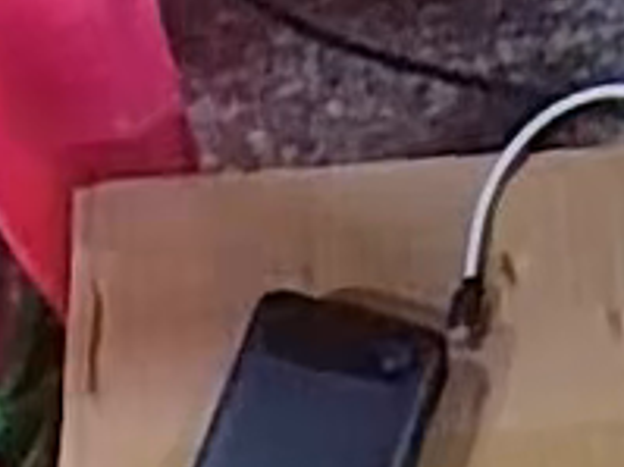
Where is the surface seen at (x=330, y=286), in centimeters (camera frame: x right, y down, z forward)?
(0.7, 2.0, 77.4)

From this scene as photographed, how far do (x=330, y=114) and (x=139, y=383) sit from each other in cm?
30.9

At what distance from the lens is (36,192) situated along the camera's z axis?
860 mm

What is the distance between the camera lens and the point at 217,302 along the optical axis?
2.548 feet

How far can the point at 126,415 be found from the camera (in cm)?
75.9

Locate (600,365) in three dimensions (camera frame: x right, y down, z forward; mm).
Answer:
(107, 49, 751)

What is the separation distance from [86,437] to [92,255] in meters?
0.079

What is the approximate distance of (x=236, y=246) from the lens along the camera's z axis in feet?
2.582

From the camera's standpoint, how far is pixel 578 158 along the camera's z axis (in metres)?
0.796

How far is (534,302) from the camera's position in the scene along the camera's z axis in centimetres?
77.1

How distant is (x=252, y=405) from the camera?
0.743 metres

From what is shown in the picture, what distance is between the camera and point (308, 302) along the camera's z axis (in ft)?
2.530

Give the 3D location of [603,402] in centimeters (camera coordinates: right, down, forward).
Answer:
(10.7, 6.2, 74.0)

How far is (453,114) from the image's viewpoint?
1.045m

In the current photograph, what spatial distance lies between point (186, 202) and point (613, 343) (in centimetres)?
18.1
